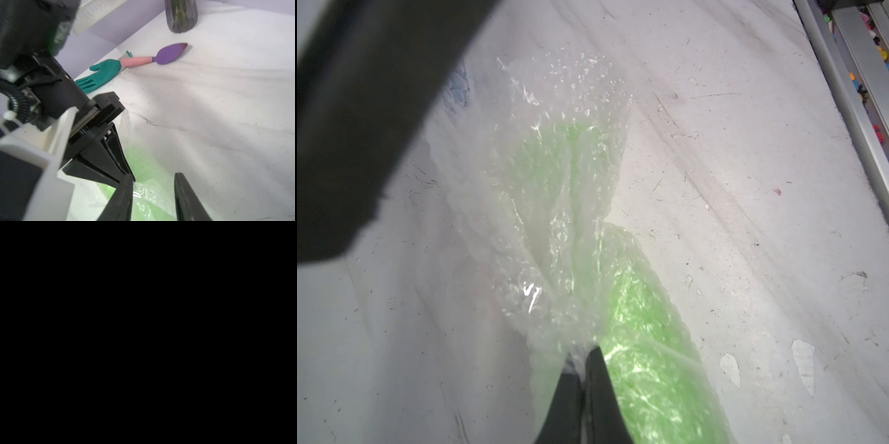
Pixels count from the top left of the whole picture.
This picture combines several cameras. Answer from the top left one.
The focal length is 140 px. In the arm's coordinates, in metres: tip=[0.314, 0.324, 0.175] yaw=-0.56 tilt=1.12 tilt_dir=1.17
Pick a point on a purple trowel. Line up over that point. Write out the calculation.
Purple trowel: pixel (170, 53)
Where the gripper would land: (184, 198)
Gap right in the image ≈ 0.006 m, after correcting for the viewing angle (in raw pixels, the point is left of the landing spot)
Gap up in the image ≈ 0.345 m
Image right, in the arm's axes = (cos(yaw), sin(yaw)) = (cos(-0.56), sin(-0.56)) = (0.847, -0.531)
Image up, in the arm's axes = (-sin(yaw), cos(yaw)) = (0.531, 0.847)
Move = gap right × image right + gap up × image up = 0.006 × (0.847, -0.531) + 0.345 × (0.531, 0.847) = (0.188, 0.289) m
Goal = tip + move = (0.314, 0.324) + (0.188, 0.289) = (0.502, 0.613) m
Distance to move = √(0.188² + 0.289²) = 0.345 m
Lined up before moving (within 0.02 m)? 0.345 ≥ 0.02, so no
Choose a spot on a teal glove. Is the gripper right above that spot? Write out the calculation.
Teal glove: pixel (102, 73)
Where the gripper would land: (184, 198)
Gap right in the image ≈ -0.232 m
Gap up in the image ≈ 0.342 m
Image right, in the arm's axes = (cos(yaw), sin(yaw)) = (cos(-0.56), sin(-0.56)) = (0.847, -0.531)
Image up, in the arm's axes = (-sin(yaw), cos(yaw)) = (0.531, 0.847)
Move = gap right × image right + gap up × image up = -0.232 × (0.847, -0.531) + 0.342 × (0.531, 0.847) = (-0.015, 0.413) m
Goal = tip + move = (0.314, 0.324) + (-0.015, 0.413) = (0.299, 0.737) m
Distance to move = √((-0.015)² + 0.413²) = 0.413 m
Lined up (within 0.02 m)? 0.413 ≥ 0.02, so no
